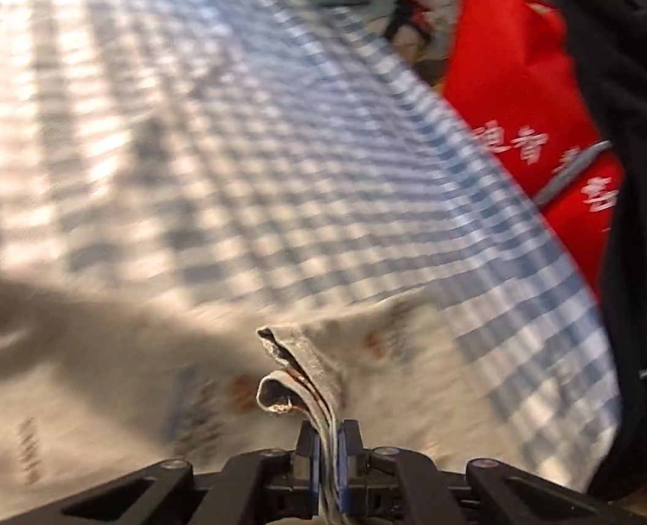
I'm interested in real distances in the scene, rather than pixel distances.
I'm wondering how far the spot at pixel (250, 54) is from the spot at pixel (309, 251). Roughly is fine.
~29 centimeters
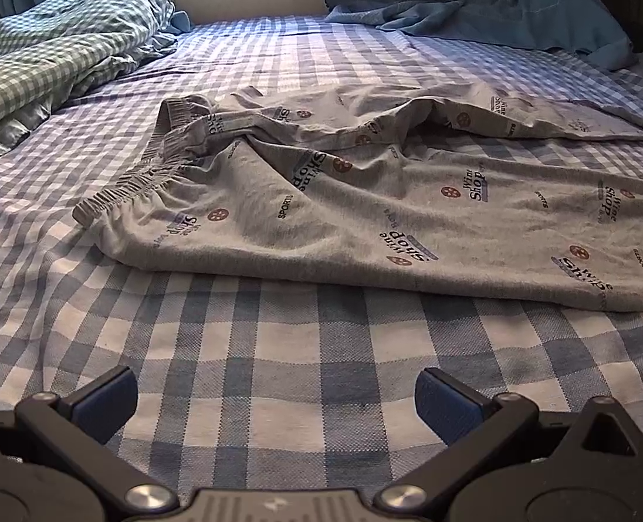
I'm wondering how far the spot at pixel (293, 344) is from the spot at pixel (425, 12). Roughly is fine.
~116 centimeters
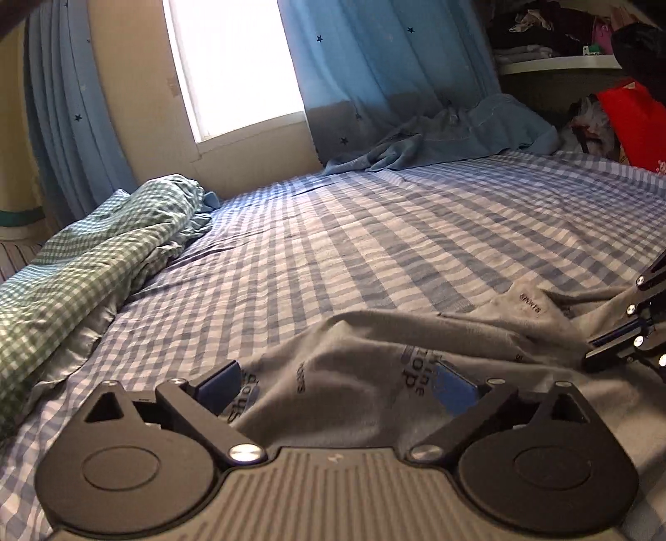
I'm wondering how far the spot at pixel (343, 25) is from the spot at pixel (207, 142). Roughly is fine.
~79 centimeters
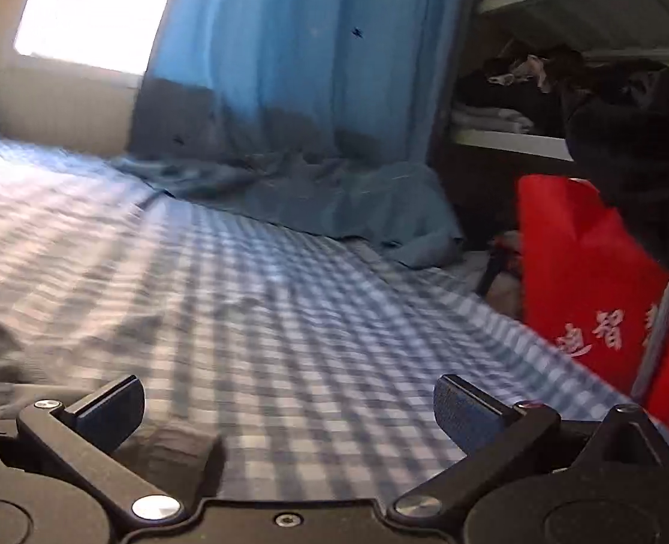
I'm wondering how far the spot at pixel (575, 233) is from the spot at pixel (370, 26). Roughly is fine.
~114 centimeters
